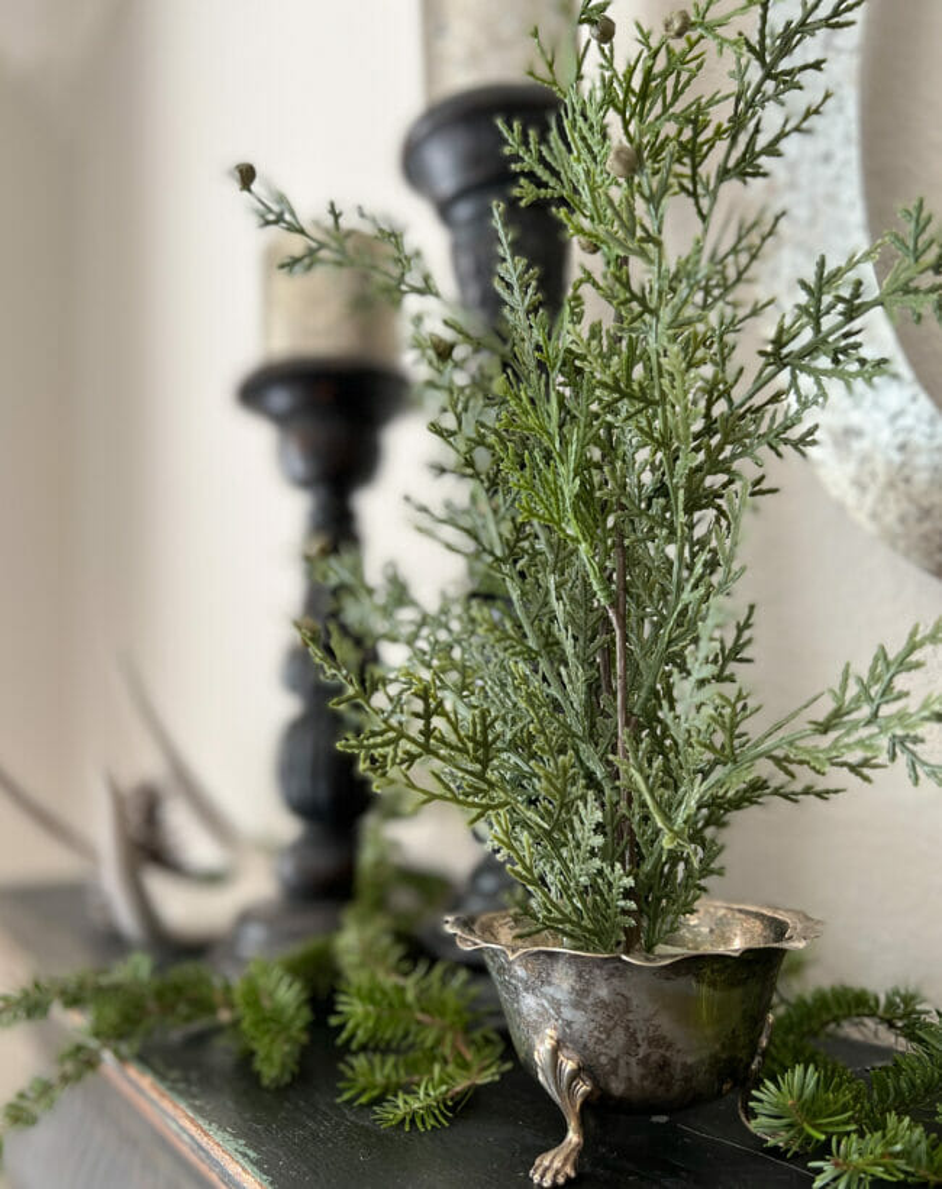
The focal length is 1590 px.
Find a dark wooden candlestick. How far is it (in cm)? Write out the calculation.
Location: (309, 745)
Edge pixels: (300, 936), (331, 362)
Size in pixels = sqrt((331 - 300)^2 + (936 - 362)^2) = 575 px
True size ≈ 33.2 cm
Depth = focal length * true size / size in pixels = 1590 * 33.2 / 575 = 91.8 cm
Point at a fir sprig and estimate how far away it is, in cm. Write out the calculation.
Location: (407, 1031)
Edge pixels: (349, 916), (448, 1121)
Size in pixels = sqrt((448 - 349)^2 + (1121 - 916)^2) = 228 px
True size ≈ 9.2 cm
Depth = focal length * true size / size in pixels = 1590 * 9.2 / 228 = 64.2 cm
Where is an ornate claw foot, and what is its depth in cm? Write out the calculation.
Location: (568, 1102)
Edge pixels: (554, 1028), (561, 1183)
Size in pixels = sqrt((561 - 554)^2 + (1183 - 1028)^2) = 155 px
True size ≈ 5.2 cm
Depth = focal length * true size / size in pixels = 1590 * 5.2 / 155 = 53.3 cm
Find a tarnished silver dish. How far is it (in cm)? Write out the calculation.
Location: (636, 1011)
Edge pixels: (512, 1034), (816, 936)
Size in pixels = sqrt((816 - 512)^2 + (1034 - 936)^2) = 319 px
True size ≈ 10.8 cm
Depth = focal length * true size / size in pixels = 1590 * 10.8 / 319 = 53.8 cm
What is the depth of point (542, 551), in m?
0.587
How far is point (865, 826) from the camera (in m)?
0.662
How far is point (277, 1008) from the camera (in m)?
0.681
